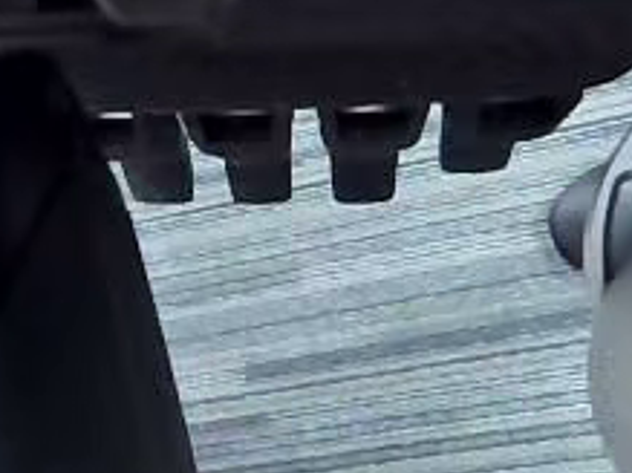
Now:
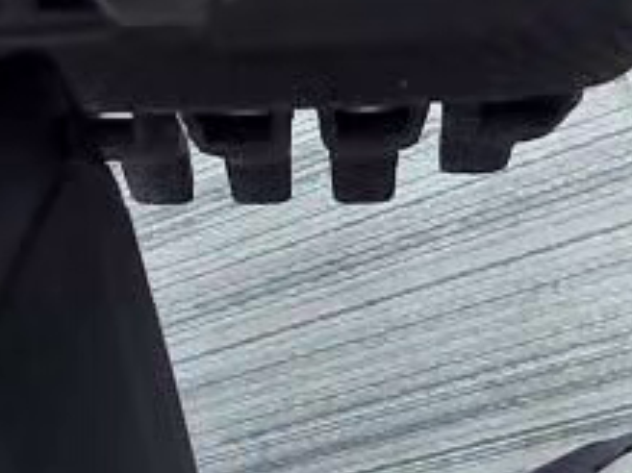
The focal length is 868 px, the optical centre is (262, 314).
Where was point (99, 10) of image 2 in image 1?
on the gripper
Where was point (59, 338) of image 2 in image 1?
on the gripper
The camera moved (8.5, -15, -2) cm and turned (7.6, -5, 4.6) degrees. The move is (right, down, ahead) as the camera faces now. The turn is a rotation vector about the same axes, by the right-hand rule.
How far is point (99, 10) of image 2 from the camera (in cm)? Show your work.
Same point in image 1: it moves with the camera, so can't triangulate
Depth by eye ≈ 5.9 cm
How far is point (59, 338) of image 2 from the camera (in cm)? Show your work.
Same point in image 1: it moves with the camera, so can't triangulate
Depth by eye ≈ 6.2 cm
